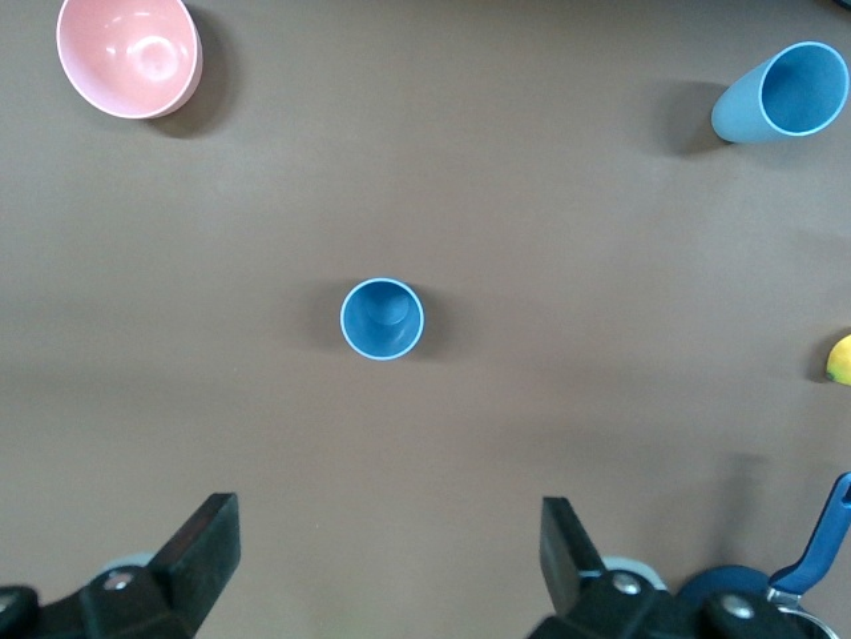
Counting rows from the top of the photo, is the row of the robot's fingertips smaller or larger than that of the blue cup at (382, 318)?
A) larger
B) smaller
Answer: A) larger
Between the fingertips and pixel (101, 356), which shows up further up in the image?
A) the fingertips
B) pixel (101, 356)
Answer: B) pixel (101, 356)
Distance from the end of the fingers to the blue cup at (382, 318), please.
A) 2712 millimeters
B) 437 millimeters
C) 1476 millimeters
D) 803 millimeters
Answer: B) 437 millimeters
